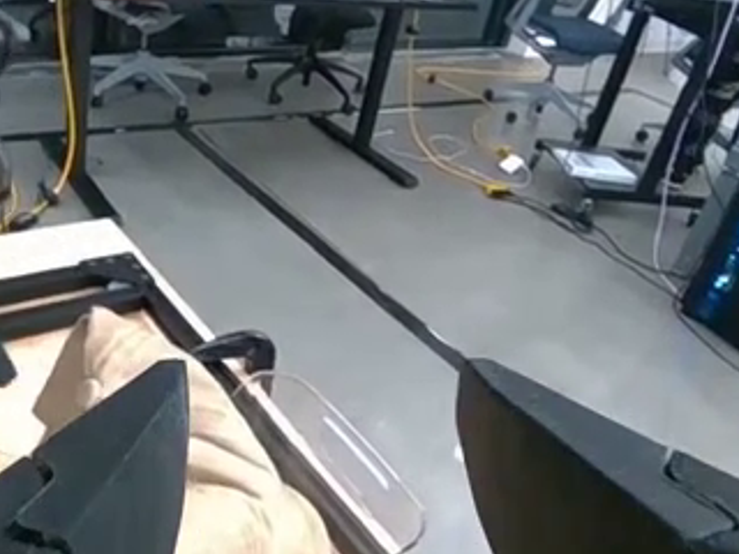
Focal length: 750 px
Would a 110mm advance of the TCP along its approach vector fall short of the tan cloth at (255, 550)?
=> yes
gripper to the tan cloth at (255, 550): go left or go right?
=> From what I can see, left.
